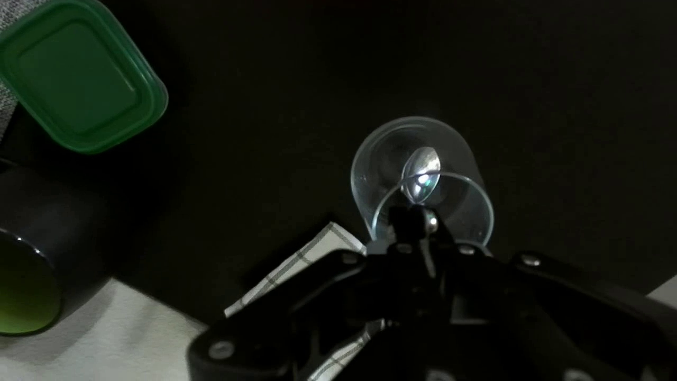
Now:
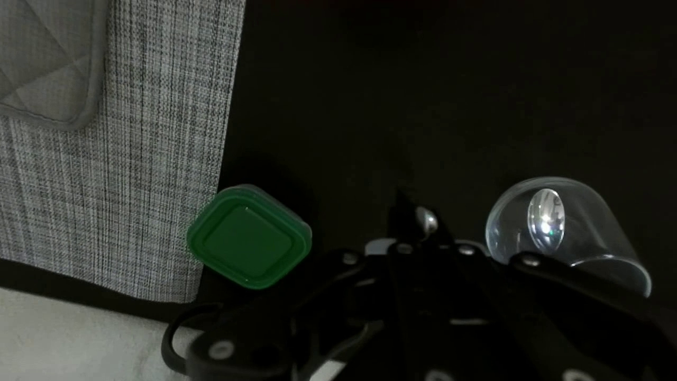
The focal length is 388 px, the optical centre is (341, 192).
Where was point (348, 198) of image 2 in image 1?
[226, 81]
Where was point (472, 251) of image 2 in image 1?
on the gripper
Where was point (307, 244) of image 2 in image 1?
[156, 105]
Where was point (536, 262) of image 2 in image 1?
on the gripper
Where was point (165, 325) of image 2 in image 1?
out of view
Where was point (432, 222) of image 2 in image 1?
on the gripper
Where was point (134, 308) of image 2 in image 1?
out of view
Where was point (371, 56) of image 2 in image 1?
out of view
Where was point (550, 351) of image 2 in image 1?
on the gripper
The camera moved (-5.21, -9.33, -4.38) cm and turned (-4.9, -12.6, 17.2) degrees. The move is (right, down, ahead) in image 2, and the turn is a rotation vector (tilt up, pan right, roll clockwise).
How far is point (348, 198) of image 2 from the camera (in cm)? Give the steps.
Match in image 1: (226, 81)
Lens distortion: small
With the camera's turn undone = (226, 81) rotated by (4.9, 12.6, -17.2) degrees = (280, 77)
Disparity in y = 77 - 198 = -121 px
Pixels from centre = 77 - 192 = -115 px
Depth = (focal length * move down - pixels from centre * move ahead) / disparity = (388 * (-9.33) - (-115) * (-4.38)) / (-121) = (-3620.04 - 503.7) / (-121) = -4123.74 / (-121) = 34.1 cm
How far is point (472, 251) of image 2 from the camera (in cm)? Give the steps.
Match in image 1: it moves with the camera, so can't triangulate
Depth: about 12.7 cm
